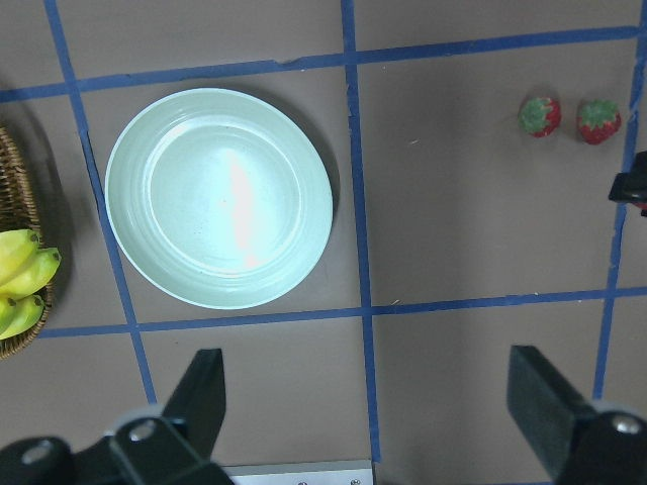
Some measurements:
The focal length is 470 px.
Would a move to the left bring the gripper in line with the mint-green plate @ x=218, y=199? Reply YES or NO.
YES
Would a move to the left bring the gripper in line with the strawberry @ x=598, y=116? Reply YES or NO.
NO
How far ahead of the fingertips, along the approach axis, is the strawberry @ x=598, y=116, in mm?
For the fingertips to be even with the strawberry @ x=598, y=116, the arm must advance 246 millimetres.
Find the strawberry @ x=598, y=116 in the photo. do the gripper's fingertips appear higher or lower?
In the photo, the gripper's fingertips appear lower than the strawberry @ x=598, y=116.
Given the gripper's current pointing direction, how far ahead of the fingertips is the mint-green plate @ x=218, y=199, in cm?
Along the gripper's pointing direction, the mint-green plate @ x=218, y=199 lies ahead of the fingertips by 27.5 centimetres.
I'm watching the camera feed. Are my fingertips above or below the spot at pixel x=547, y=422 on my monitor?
The fingertips appear above the spot at pixel x=547, y=422 in the photo.
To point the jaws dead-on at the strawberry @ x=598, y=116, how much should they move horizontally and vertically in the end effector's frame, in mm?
Aligning the claw with the strawberry @ x=598, y=116 in the gripper's frame takes 196 millimetres right and 91 millimetres up.
